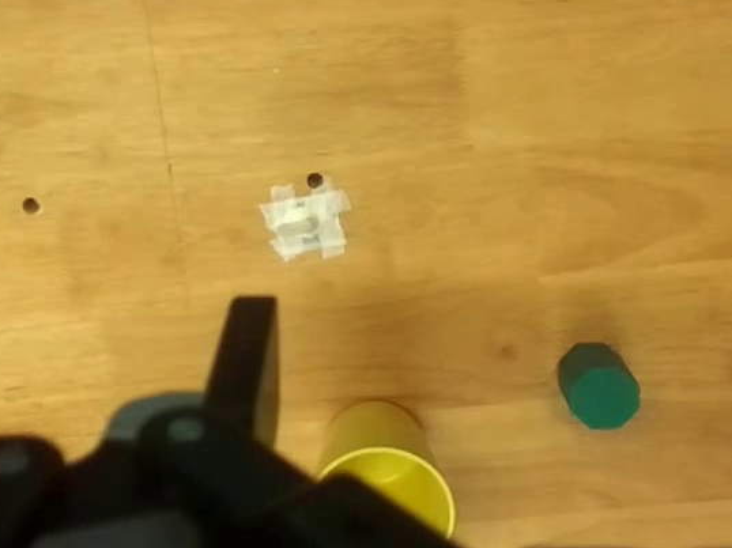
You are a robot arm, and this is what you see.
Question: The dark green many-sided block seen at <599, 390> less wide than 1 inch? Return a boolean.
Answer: False

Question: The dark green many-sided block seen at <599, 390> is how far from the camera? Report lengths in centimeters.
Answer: It's 55 centimeters away.

